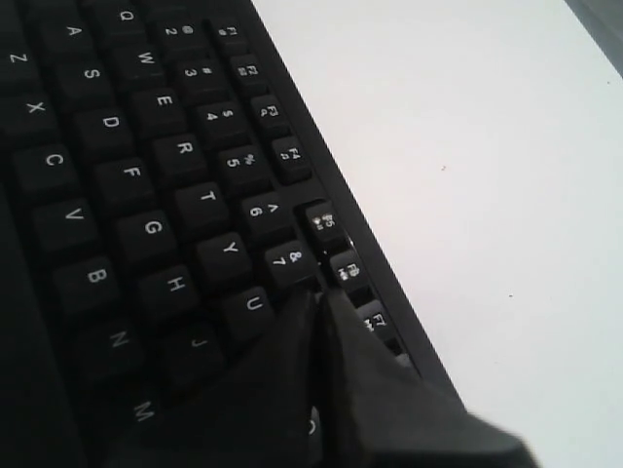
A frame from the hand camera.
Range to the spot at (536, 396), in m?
About 0.204 meters.
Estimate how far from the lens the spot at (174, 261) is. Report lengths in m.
The spot at (174, 261) sits about 0.143 meters away.
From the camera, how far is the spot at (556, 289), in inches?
It's roughly 9.3 inches from the lens.
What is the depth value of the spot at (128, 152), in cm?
About 15.3 centimeters.
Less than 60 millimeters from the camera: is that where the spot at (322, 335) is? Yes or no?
no
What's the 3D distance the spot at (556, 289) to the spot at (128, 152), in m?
About 0.204 meters apart.
